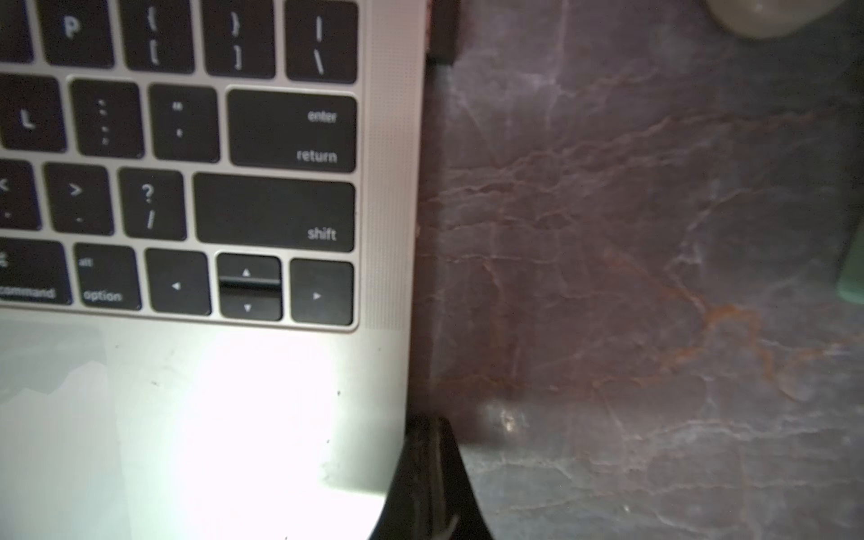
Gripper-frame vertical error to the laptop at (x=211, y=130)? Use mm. The gripper's vertical error to the laptop at (x=211, y=130), expressed in its own frame, is 82 mm up.
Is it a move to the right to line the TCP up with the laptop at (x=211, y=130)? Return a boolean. False
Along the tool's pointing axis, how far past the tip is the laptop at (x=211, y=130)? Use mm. Ignoring sideways offset, the laptop at (x=211, y=130) is ahead of the fingertips along the gripper's pointing direction by 15 mm.
